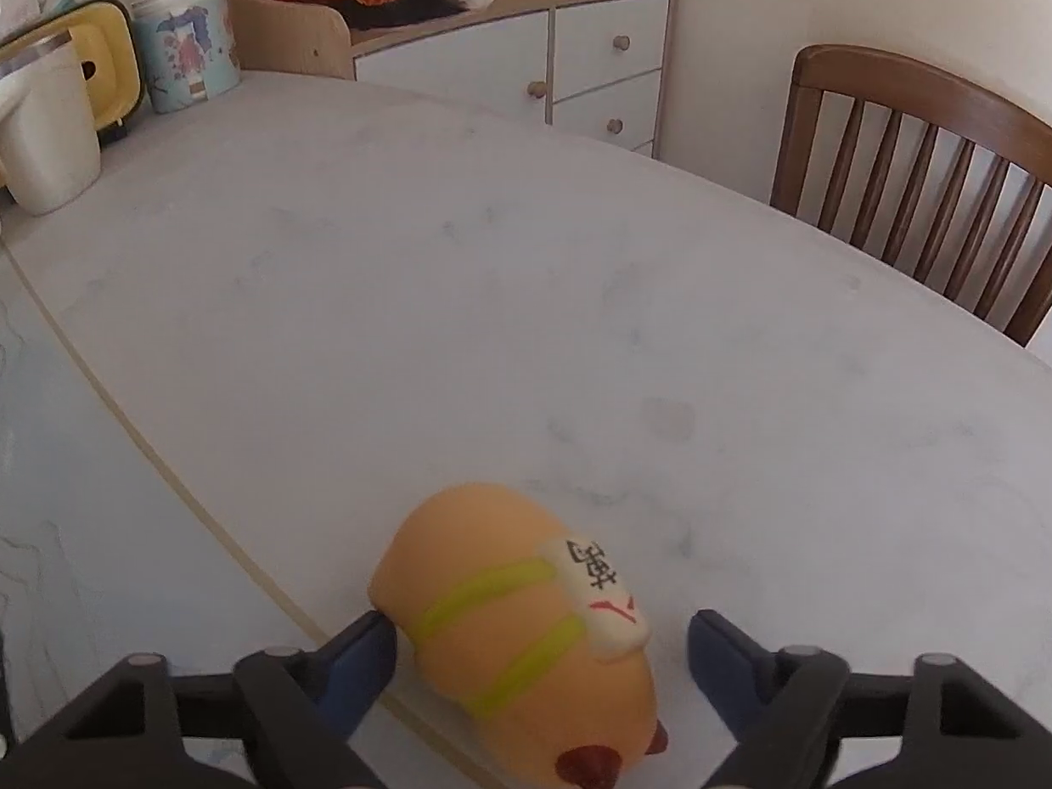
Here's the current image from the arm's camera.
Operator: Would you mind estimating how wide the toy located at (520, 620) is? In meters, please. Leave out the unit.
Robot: 0.045
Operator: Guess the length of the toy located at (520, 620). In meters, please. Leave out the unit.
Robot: 0.074
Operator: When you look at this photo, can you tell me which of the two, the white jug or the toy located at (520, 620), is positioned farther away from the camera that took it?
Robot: white jug
